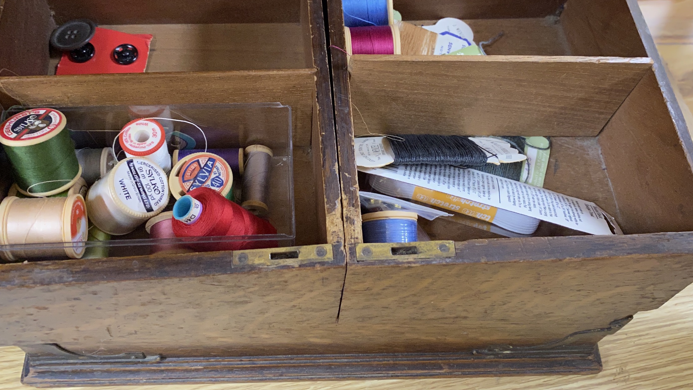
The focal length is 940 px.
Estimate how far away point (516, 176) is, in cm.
42.7
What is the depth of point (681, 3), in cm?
58.6
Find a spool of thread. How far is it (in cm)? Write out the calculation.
Position in the image: (217, 221)
Edges: (173, 208), (276, 241)
Size in the image = √((276 - 173)² + (241 - 208)²) = 108 px
Actual size ≈ 4.1 cm
Depth = focal length × actual size / size in the image = 940 × 4.1 / 108 = 35.7 cm
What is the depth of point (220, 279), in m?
0.338
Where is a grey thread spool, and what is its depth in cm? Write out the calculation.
Position in the image: (452, 153)
Edges: (389, 144), (522, 164)
Size in the image = √((522 - 389)² + (164 - 144)²) = 134 px
Actual size ≈ 5.9 cm
Depth = focal length × actual size / size in the image = 940 × 5.9 / 134 = 41.4 cm
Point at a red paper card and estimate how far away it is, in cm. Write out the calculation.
Position in the image: (104, 53)
Edges: (55, 69), (151, 40)
Size in the image = √((151 - 55)² + (69 - 40)²) = 100 px
Actual size ≈ 4.8 cm
Depth = focal length × actual size / size in the image = 940 × 4.8 / 100 = 45.1 cm
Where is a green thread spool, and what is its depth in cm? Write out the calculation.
Position in the image: (40, 152)
Edges: (22, 111), (58, 192)
Size in the image = √((58 - 22)² + (192 - 111)²) = 89 px
Actual size ≈ 3.5 cm
Depth = focal length × actual size / size in the image = 940 × 3.5 / 89 = 37.0 cm
